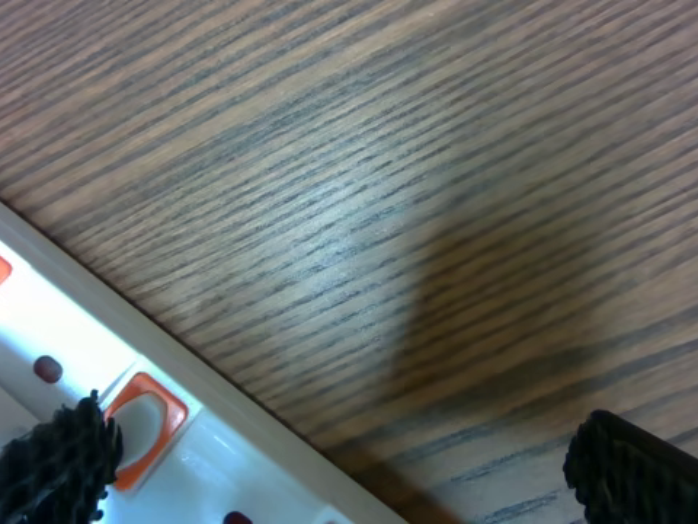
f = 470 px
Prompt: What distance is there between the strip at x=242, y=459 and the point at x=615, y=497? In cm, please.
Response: Somewhere around 7.5cm.

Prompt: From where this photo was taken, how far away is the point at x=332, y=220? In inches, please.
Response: Somewhere near 4.9in.

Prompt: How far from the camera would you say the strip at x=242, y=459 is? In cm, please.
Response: Roughly 10.5cm from the viewpoint.

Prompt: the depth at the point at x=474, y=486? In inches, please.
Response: Maybe 4.7in.

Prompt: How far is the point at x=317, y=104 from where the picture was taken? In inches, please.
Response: Its depth is about 4.9in.

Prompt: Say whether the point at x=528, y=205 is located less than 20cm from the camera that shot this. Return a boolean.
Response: True

